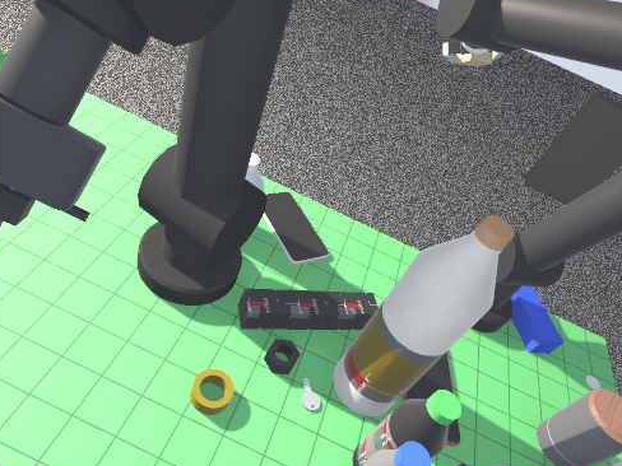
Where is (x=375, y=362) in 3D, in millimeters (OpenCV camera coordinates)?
(73, 148, 552)

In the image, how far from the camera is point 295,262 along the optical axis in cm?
75.3

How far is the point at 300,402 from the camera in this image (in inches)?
23.58

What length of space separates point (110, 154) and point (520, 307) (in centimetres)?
73.5

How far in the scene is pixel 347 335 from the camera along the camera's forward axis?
2.284ft

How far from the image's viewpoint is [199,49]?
16.67 inches

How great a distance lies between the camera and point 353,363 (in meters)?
0.587

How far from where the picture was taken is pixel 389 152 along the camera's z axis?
7.962 feet

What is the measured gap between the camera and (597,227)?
1.976ft

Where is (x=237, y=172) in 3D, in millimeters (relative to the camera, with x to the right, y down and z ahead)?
(-82, -67, 529)

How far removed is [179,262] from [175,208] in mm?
98

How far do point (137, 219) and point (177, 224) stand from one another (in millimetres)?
186

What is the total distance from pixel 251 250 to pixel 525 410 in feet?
1.541

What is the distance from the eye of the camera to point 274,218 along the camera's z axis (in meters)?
0.804

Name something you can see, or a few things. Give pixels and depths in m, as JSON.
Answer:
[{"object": "box", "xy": [305, 310], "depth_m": 0.650}, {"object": "bottle", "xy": [413, 425], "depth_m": 0.477}, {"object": "phone", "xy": [293, 229], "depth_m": 0.800}]
